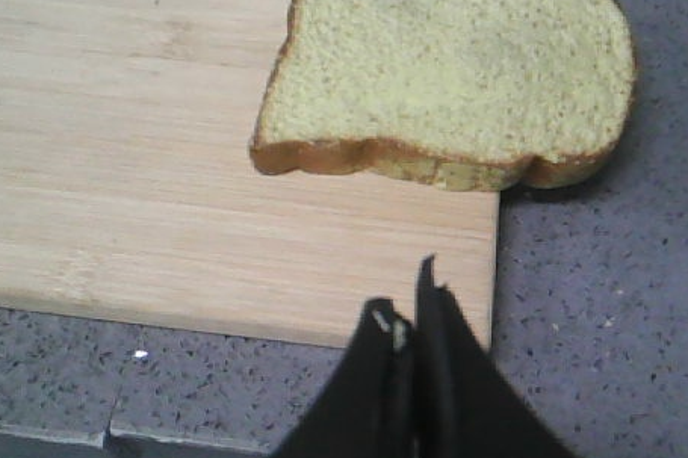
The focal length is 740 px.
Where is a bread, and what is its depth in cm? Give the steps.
Position in the image: (443, 68)
Opposite edges: (278, 55), (631, 90)
Size in pixels = √((631 − 278)² + (90 − 55)²) = 355 px
Real size ≈ 13.9 cm
Depth = focal length × real size ÷ size in pixels = 740 × 13.9 ÷ 355 = 29.0 cm
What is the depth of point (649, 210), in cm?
29.5
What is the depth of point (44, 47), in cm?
32.0
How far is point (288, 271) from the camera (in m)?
0.262
